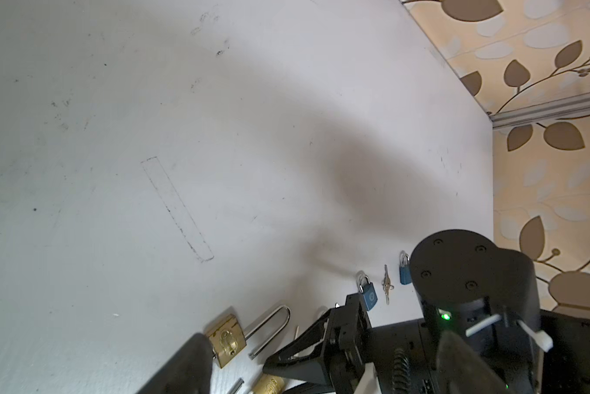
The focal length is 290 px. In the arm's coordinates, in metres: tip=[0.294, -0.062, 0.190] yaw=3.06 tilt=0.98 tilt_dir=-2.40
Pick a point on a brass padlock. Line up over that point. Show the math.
Brass padlock: at (227, 337)
Spot straight below the gripper: (151, 292)
Error right in the picture ≈ 0.057 m
Error up in the picture ≈ -0.038 m
Picture right, in the arm's axes = (cos(yaw), sin(yaw)) = (cos(3.06), sin(3.06)) = (-0.997, 0.082)
Picture up, in the arm's axes = (-sin(yaw), cos(yaw)) = (-0.082, -0.997)
Move = error right * picture right + error up * picture up = 0.057 * (-0.997, 0.082) + (-0.038) * (-0.082, -0.997) = (-0.054, 0.043) m
Goal = tip + move = (0.294, -0.062) + (-0.054, 0.043) = (0.240, -0.019) m
Length of the move = sqrt((-0.054)^2 + 0.043^2) = 0.069 m
Already lined up (within 0.02 m)? 0.069 >= 0.02, so no
